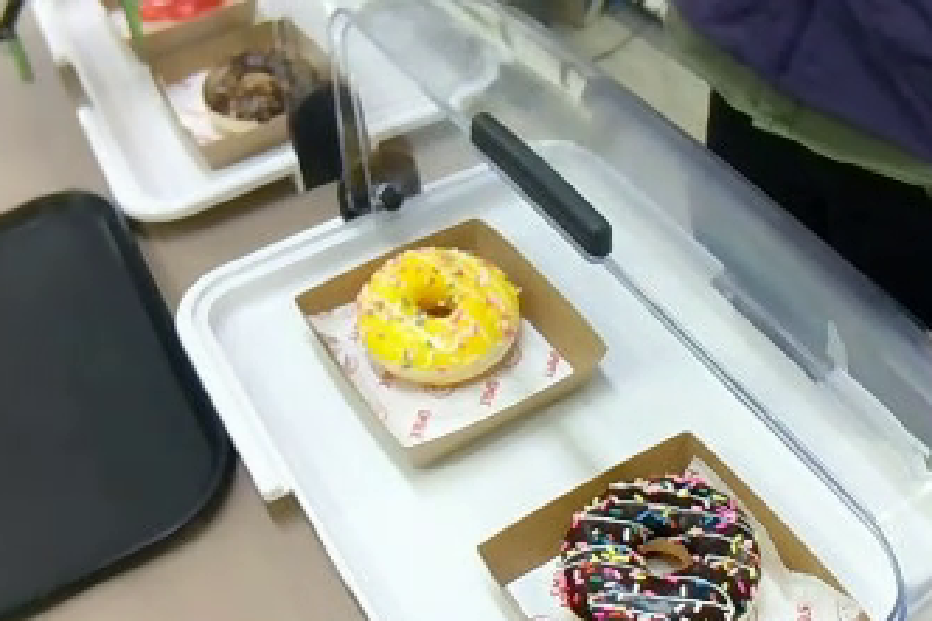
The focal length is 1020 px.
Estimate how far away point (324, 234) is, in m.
0.64
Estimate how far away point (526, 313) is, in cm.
60.4
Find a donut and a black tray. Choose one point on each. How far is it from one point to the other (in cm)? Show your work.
Donut: at (675, 518), depth ≈ 46.9 cm
Black tray: at (15, 431), depth ≈ 56.3 cm
Gap in the image plane ≈ 38.7 cm
Depth gap = 56.3 − 46.9 = 9.4 cm
Distance = √(gap in the image plane² + depth gap²) = √(38.7² + 9.4²) = 39.8 cm
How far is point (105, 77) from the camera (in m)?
0.83
